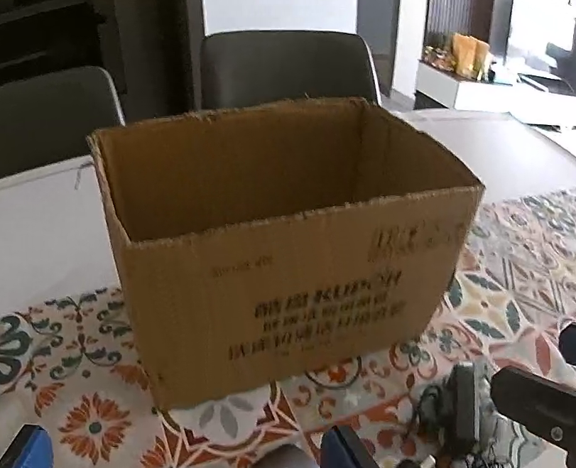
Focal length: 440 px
**Along the viewing direction, how far away is the point at (356, 174)?**
16.1 inches

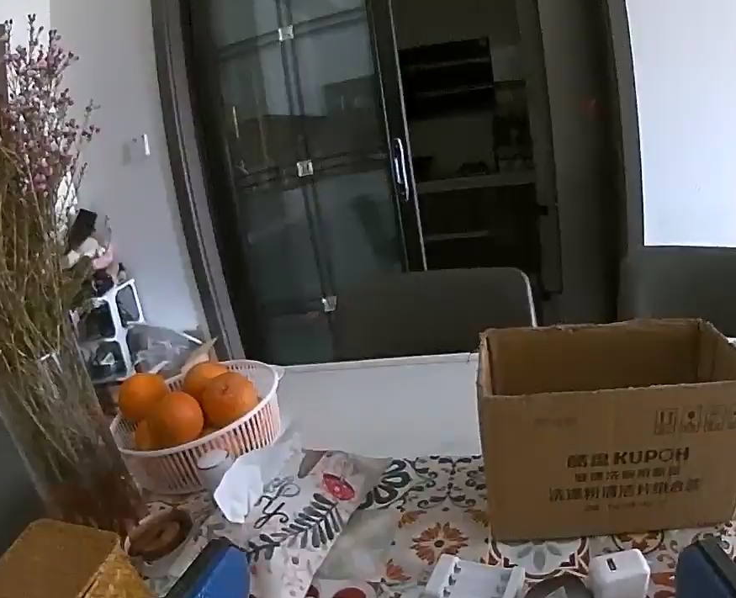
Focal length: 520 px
**Along the viewing direction, how far away is the point at (173, 215)?**
72.7 inches

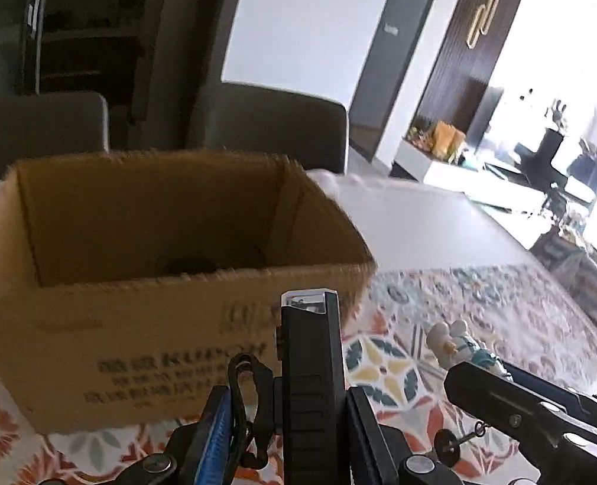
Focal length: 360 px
**Along the viewing direction, how far away is the point at (382, 126)?**
120.4 inches

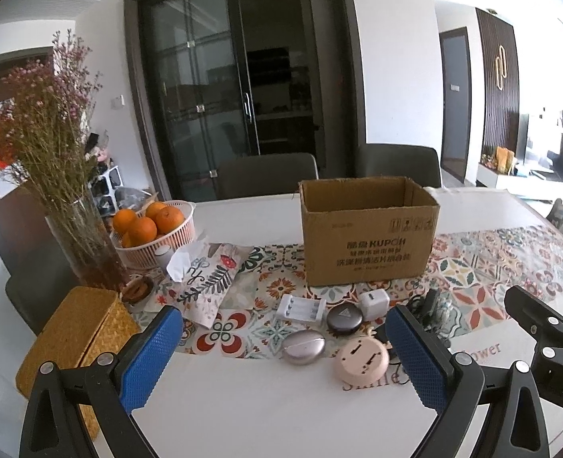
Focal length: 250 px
**Along the viewing direction, how far away is the point at (252, 310)?**
16.1 inches

